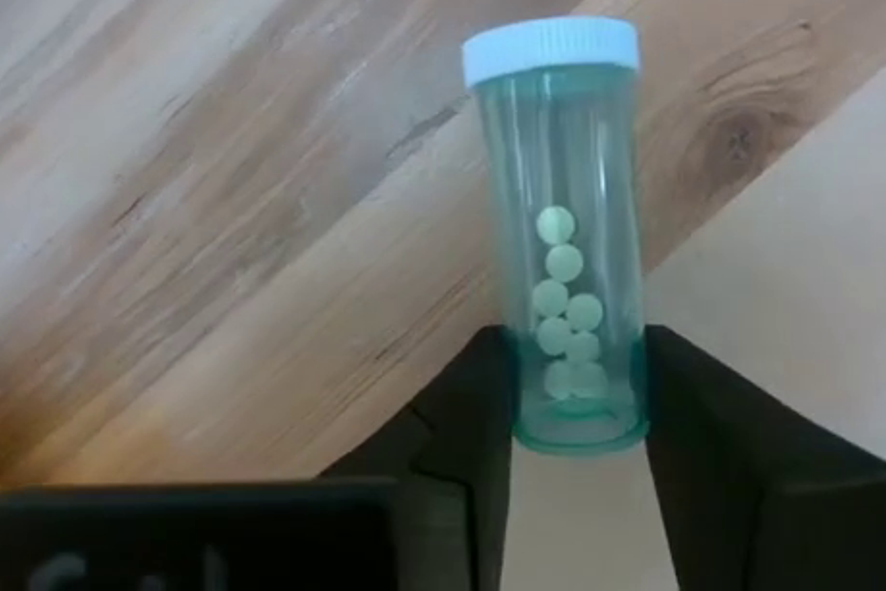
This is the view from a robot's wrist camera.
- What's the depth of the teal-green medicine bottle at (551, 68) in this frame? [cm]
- 9.0 cm
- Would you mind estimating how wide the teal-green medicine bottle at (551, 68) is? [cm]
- 2.2 cm
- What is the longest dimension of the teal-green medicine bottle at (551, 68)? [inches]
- 2.5 in
